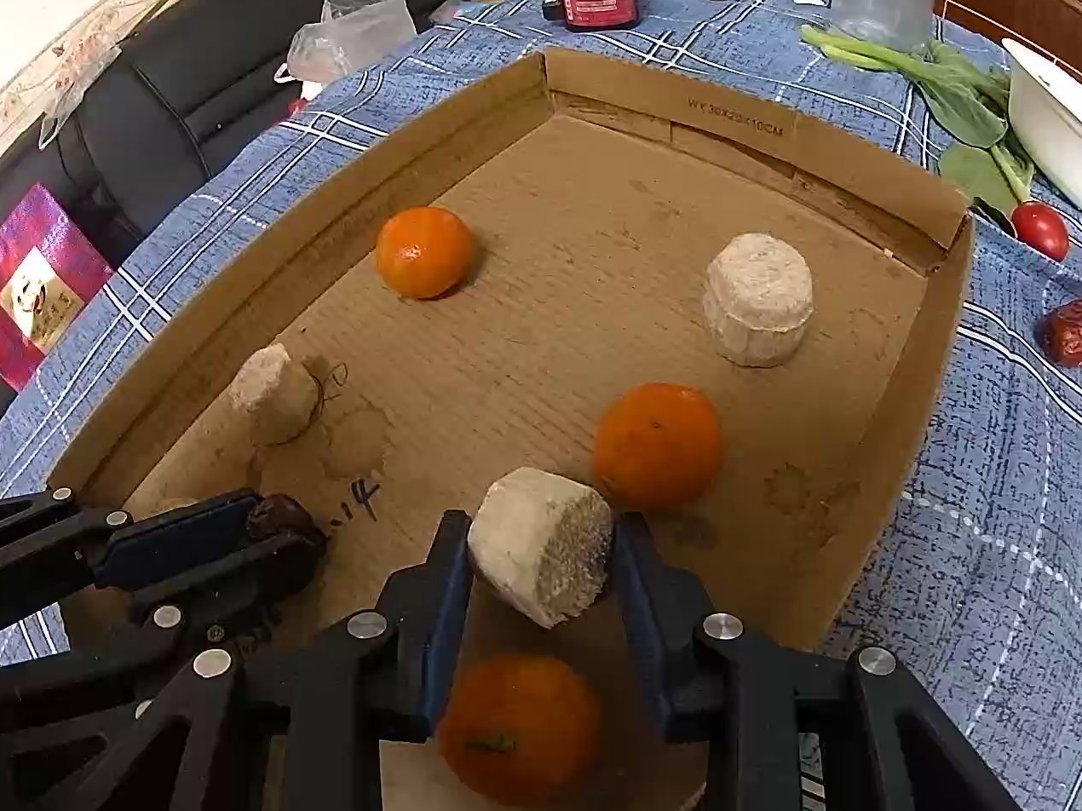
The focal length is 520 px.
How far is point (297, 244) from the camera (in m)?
0.186
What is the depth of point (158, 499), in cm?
16.3
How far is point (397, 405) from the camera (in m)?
0.163
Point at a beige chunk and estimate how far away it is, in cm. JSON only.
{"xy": [538, 530], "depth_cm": 10.1}
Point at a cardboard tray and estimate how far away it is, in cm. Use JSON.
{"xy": [600, 180], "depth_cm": 20.7}
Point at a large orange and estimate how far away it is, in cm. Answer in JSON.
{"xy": [520, 726], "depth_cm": 8.6}
